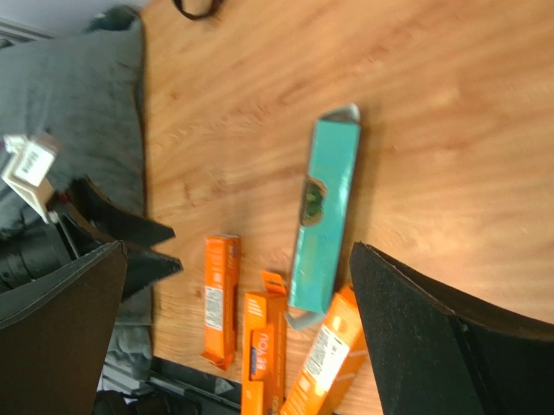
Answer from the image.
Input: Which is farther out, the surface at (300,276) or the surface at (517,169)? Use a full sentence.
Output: Of the surface at (300,276) and the surface at (517,169), the camera is farther from the surface at (300,276).
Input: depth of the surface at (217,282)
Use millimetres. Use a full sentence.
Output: The surface at (217,282) sits 525 mm from the camera.
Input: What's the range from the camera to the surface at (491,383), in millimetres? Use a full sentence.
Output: The camera sees the surface at (491,383) at a depth of 68 mm.
